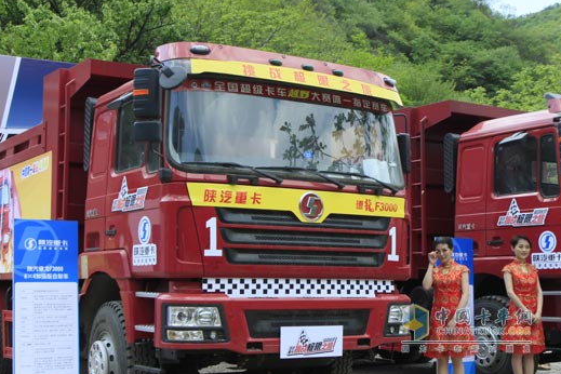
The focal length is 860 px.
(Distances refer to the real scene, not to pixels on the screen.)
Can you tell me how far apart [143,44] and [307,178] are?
17.2 meters

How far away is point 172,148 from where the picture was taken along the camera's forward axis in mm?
6385

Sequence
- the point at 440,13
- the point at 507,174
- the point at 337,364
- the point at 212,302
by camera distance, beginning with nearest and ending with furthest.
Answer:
the point at 212,302
the point at 337,364
the point at 507,174
the point at 440,13

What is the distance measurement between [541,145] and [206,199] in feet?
13.7

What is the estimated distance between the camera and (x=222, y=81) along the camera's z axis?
21.7 feet

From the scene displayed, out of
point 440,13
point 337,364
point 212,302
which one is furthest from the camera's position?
point 440,13

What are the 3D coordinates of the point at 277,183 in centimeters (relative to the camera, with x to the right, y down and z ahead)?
(-2, -3, 648)

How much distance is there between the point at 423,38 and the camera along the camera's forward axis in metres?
58.4

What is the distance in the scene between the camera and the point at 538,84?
37.2 metres

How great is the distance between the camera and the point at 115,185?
7258mm

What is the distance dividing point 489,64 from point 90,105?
48607 millimetres

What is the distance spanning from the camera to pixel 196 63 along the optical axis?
6.51 m

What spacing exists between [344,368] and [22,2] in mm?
16521

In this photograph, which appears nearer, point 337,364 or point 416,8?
point 337,364

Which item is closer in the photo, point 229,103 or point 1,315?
point 229,103

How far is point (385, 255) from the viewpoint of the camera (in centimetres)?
700

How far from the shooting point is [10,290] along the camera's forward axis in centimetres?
916

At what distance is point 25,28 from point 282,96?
49.5ft

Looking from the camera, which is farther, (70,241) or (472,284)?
(472,284)

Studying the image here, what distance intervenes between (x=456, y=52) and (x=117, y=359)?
51632mm

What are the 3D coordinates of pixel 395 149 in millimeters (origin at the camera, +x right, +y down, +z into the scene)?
(985, -321, 7364)

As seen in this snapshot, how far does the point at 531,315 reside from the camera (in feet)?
26.6

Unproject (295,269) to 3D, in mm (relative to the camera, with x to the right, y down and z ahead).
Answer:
(115, 628, 6534)
